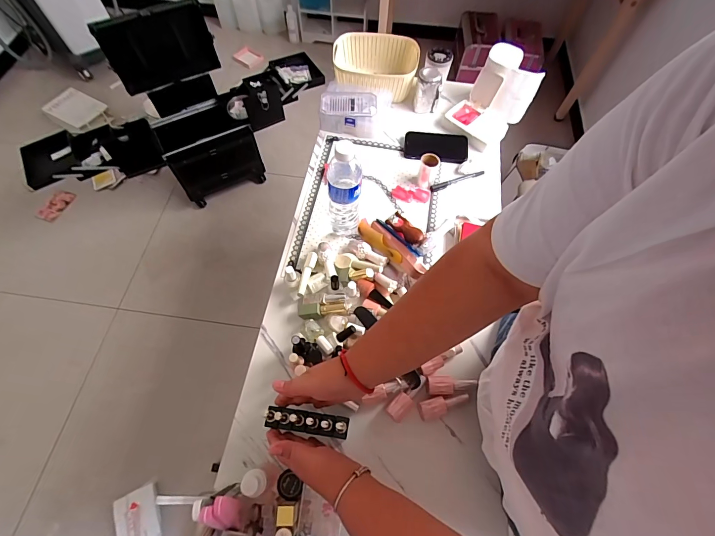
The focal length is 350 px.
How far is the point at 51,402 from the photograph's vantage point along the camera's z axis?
4.004 ft

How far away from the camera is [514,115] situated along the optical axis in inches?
34.50

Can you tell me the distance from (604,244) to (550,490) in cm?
18.3

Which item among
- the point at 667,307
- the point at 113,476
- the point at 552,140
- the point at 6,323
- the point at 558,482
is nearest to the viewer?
the point at 667,307

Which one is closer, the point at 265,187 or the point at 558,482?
the point at 558,482

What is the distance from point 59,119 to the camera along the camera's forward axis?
5.753 feet

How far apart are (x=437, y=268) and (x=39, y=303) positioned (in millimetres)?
1658

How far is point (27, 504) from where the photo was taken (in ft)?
3.446

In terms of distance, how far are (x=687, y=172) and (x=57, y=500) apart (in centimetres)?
160.1

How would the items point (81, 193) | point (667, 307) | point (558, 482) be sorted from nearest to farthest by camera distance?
point (667, 307), point (558, 482), point (81, 193)

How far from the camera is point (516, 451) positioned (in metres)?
0.320

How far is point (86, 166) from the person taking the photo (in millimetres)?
1239

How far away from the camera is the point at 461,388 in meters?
0.583

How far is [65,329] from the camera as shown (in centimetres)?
131.8

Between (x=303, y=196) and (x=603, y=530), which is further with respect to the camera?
(x=303, y=196)

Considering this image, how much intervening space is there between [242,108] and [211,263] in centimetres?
67.5

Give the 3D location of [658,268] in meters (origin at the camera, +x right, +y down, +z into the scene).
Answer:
(0.173, 0.000, 0.200)

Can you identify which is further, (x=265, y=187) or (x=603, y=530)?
(x=265, y=187)

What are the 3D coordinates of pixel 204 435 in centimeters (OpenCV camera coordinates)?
(-53.5, 58.6, 121.5)

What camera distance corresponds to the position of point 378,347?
43.7 cm

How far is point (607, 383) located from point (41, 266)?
75.26 inches

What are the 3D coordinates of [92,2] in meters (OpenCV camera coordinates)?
(-1.343, -1.349, 1.768)

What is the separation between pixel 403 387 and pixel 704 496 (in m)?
0.431
